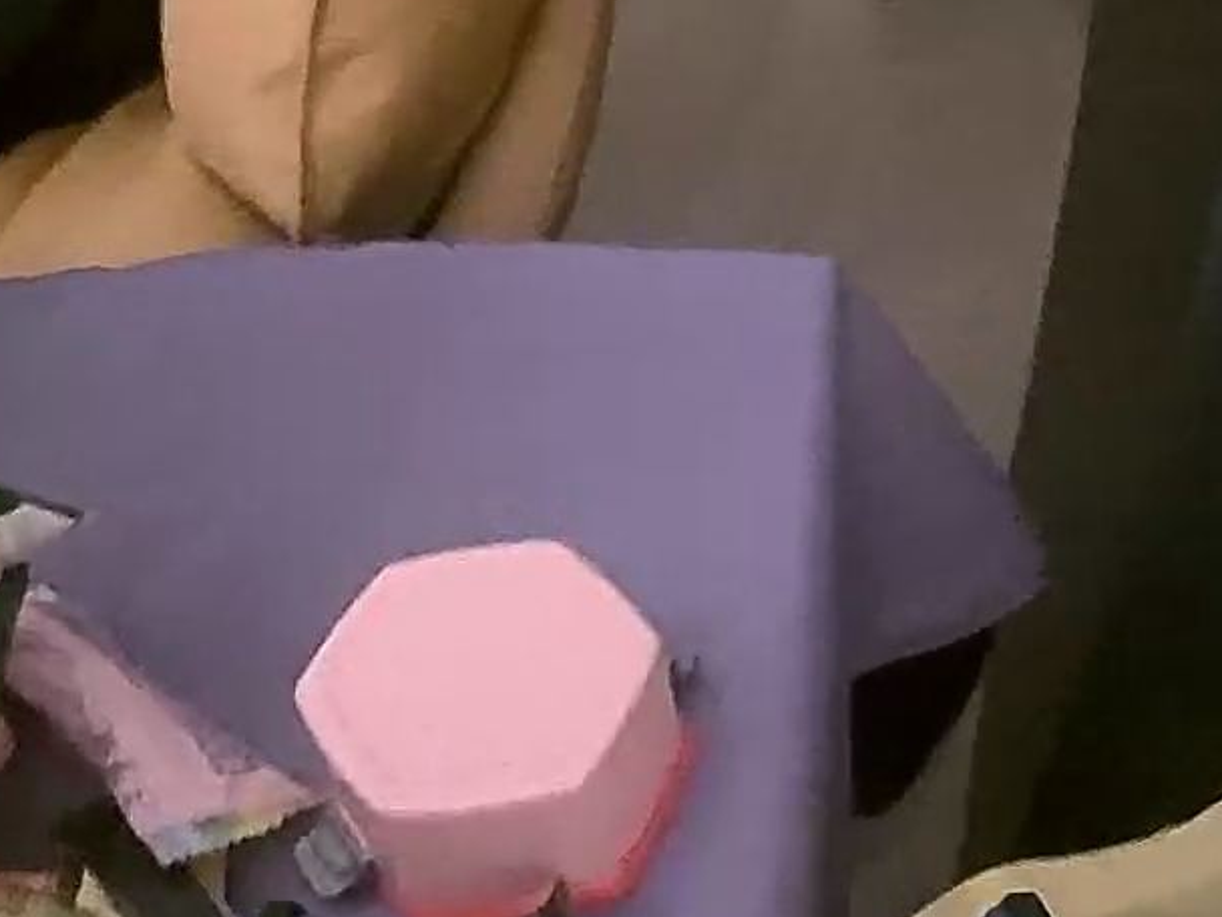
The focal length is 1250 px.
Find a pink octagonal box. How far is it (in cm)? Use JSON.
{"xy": [497, 716], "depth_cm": 20.2}
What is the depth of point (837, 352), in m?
0.318
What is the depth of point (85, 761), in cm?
22.4
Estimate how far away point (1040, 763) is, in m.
0.469
